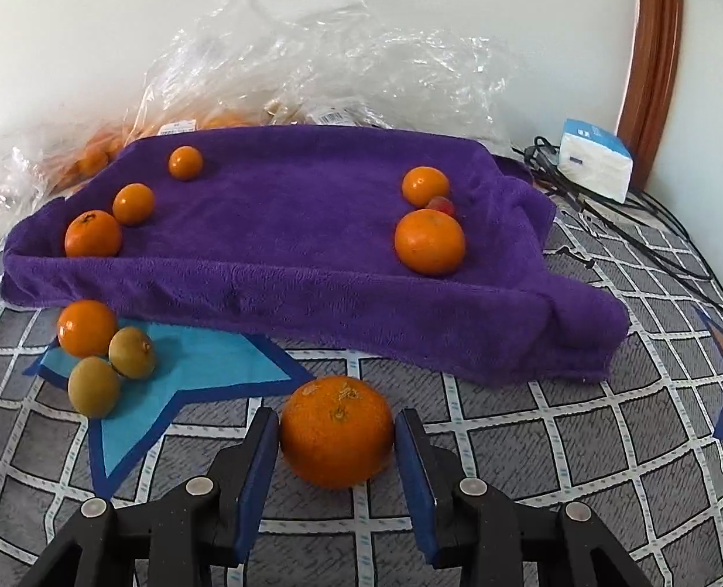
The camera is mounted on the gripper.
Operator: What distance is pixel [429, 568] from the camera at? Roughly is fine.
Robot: I'd estimate 96 millimetres.
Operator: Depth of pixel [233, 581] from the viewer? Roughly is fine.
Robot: Pixel [233, 581] sits about 86 millimetres away.
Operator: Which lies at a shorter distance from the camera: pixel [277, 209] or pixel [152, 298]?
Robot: Pixel [152, 298] is the nearer one.
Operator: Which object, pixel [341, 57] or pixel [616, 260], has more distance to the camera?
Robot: Pixel [341, 57], it's more distant.
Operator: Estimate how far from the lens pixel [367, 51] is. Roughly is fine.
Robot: It's about 333 millimetres away.
